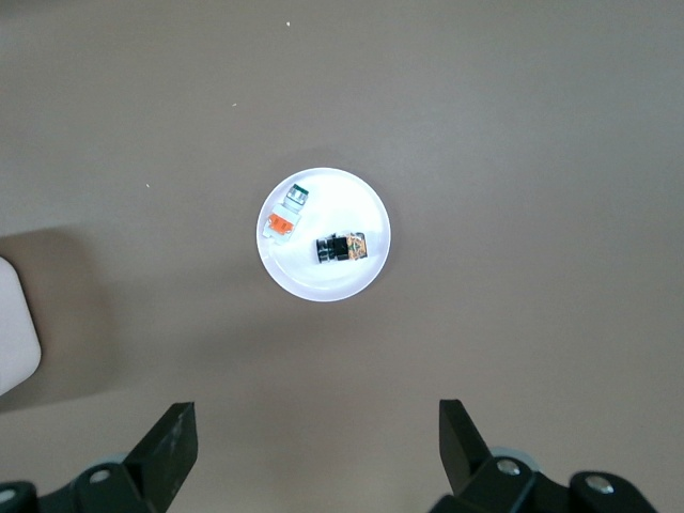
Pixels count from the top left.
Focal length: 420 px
Prompt: Before the grasp: does the plate at (343, 205) fit within a 9.4 centimetres grip aperture?
Response: No.

